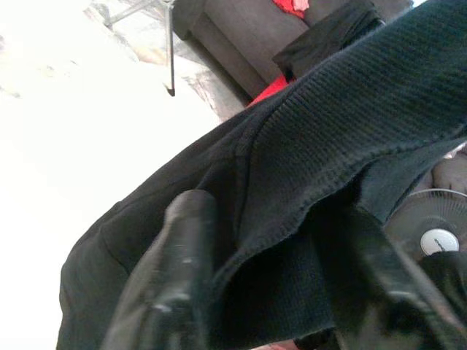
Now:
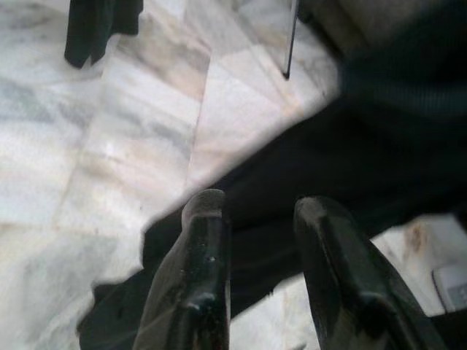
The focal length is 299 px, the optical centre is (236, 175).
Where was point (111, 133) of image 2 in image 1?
out of view
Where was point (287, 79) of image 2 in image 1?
[173, 94]
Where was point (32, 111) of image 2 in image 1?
out of view
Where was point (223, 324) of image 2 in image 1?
on the gripper
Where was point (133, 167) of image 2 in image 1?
out of view
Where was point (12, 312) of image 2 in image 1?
out of view
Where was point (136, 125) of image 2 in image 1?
out of view
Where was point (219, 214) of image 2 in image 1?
on the gripper
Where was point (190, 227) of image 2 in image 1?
on the gripper
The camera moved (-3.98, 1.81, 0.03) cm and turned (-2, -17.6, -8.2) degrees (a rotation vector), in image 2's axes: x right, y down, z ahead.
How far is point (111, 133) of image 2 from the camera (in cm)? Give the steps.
In image 1: out of view, so can't triangulate
Depth ≈ 77.8 cm
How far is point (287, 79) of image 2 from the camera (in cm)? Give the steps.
In image 1: (173, 94)
Lens distortion: small
Without the rotation = (173, 94) rotated by (2, 17.6, 8.2) degrees = (278, 82)
Shift in x = 278 - 287 = -9 px, too small to triangulate
Depth ≈ 126.2 cm
